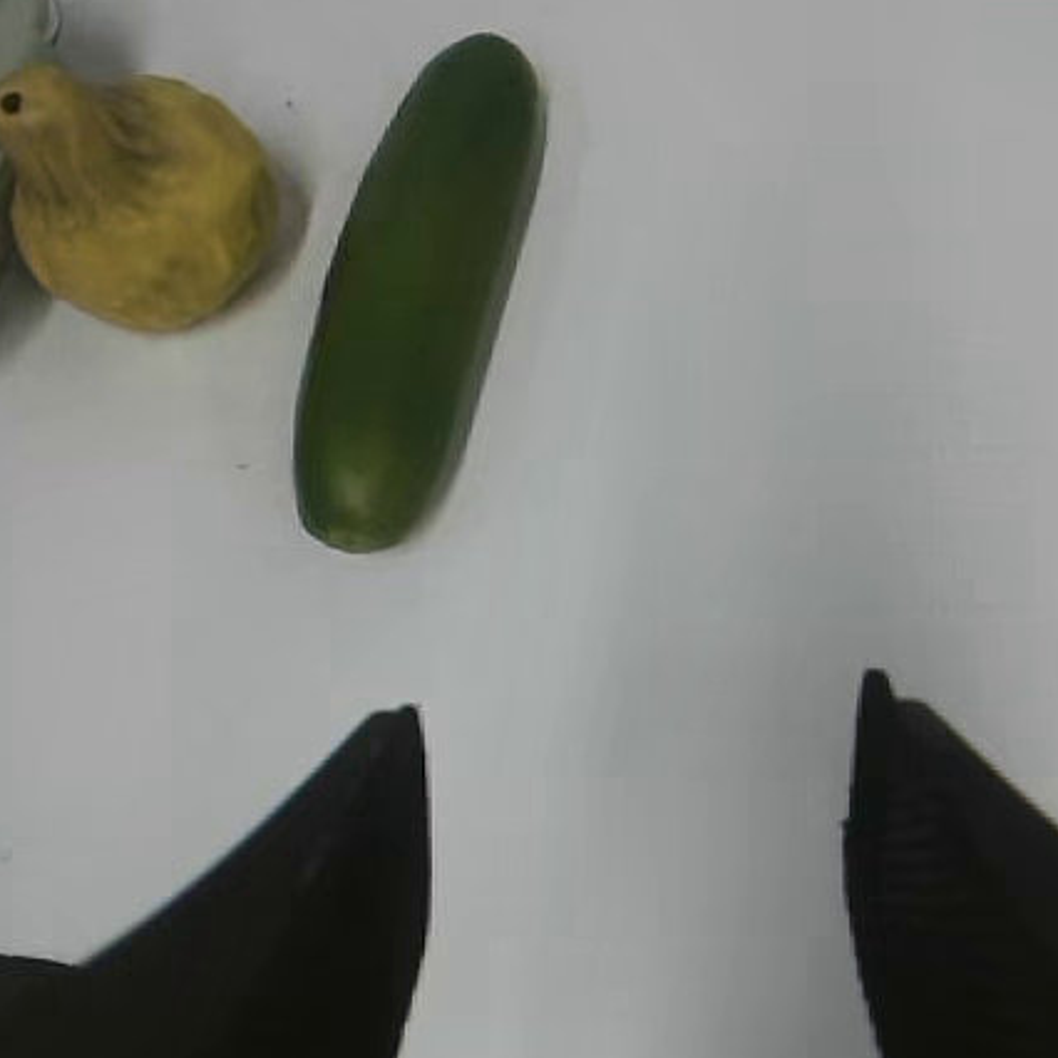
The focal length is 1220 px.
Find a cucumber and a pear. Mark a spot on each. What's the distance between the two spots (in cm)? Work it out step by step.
Cucumber: pixel (430, 242), depth: about 36.0 cm
Pear: pixel (142, 187), depth: about 33.7 cm
Difference in the image plane: about 7.5 cm
Depth difference = 36.0 - 33.7 = 2.3 cm
Total distance = sqrt(difference in the image plane^2 + depth difference^2) = sqrt(7.5^2 + 2.3^2) = 7.8 cm
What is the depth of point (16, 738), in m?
0.34
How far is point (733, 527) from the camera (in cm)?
37.1
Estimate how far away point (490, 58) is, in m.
0.40
